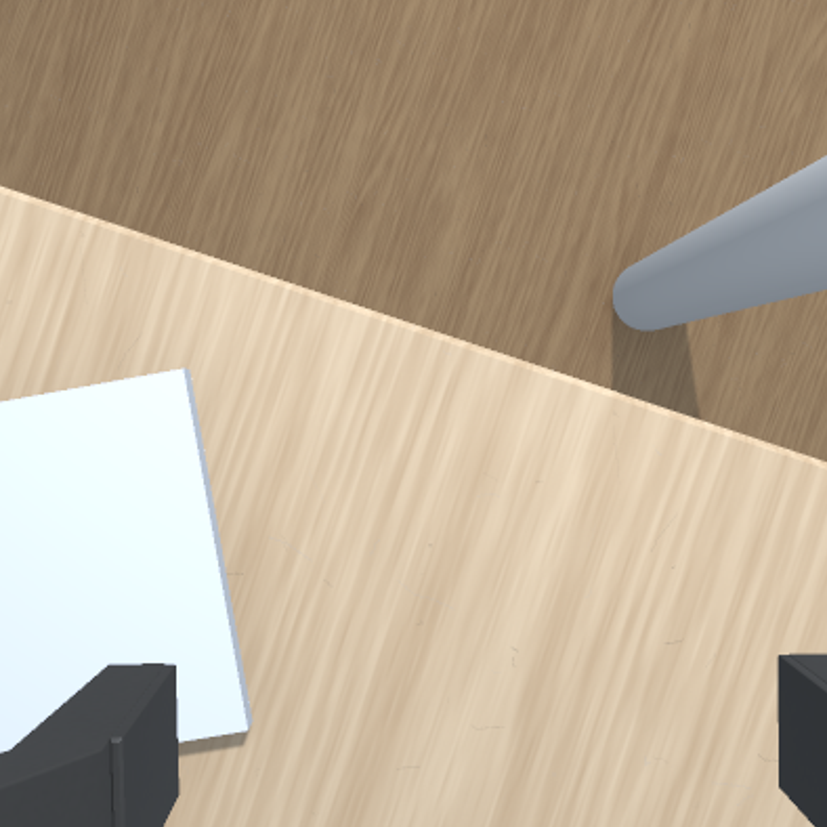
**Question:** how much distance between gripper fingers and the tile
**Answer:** approx 17 centimetres

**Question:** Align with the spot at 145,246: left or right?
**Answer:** My answer: left.

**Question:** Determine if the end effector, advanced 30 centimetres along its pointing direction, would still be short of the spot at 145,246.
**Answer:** No.

